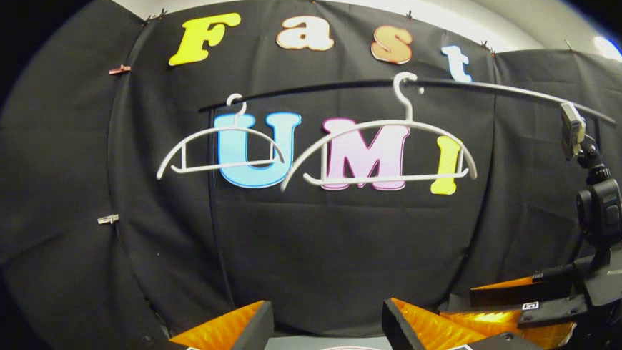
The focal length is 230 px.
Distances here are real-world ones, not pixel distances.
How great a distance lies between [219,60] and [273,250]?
91.3 centimetres

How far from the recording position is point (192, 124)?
808 mm

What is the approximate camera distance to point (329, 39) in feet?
2.72

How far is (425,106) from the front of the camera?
2.780 feet

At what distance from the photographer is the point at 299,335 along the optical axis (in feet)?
3.01

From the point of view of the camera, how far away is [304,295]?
86.0cm

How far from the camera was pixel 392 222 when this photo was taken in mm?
844

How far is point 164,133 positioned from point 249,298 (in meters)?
0.89

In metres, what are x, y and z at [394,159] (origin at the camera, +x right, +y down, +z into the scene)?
(0.320, -0.071, 0.841)

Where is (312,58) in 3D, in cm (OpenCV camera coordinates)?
(-0.4, -54.6, 82.9)

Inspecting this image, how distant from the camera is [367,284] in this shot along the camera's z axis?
0.87 m

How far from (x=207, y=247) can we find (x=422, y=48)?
1.41 m

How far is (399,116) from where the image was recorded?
0.85 m

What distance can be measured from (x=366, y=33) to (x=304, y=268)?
1199 mm

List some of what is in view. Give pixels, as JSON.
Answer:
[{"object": "black rail", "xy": [512, 90]}]
